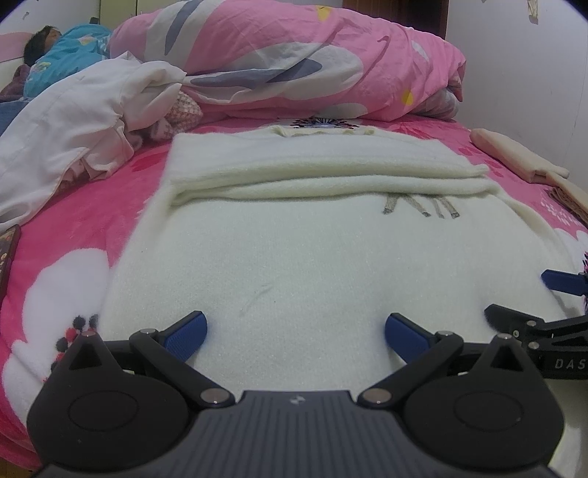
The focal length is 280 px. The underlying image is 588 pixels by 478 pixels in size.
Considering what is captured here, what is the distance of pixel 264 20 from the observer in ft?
1.25

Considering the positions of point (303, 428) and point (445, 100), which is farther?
point (445, 100)

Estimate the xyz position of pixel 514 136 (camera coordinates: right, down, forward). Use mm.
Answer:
(1290, -681, 1127)

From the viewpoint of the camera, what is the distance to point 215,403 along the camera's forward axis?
0.197ft

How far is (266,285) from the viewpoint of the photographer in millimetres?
165

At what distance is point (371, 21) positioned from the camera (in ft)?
1.80

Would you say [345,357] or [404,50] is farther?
[404,50]

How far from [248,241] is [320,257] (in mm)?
52

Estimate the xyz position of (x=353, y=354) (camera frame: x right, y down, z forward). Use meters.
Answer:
(0.030, 0.053, 0.135)

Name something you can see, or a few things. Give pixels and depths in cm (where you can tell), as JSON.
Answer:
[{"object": "phone", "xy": [6, 254]}, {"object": "cream sweater", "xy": [312, 265], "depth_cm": 17.9}]

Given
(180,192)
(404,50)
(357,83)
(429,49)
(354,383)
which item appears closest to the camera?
(354,383)

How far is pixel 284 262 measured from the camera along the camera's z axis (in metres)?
0.18

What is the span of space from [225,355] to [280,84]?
0.48m

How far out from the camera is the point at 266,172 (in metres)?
0.24

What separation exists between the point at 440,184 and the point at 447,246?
0.332 ft

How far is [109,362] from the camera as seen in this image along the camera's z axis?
0.07 meters

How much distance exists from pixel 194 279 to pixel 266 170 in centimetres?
12.1

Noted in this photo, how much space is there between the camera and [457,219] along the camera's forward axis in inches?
9.11
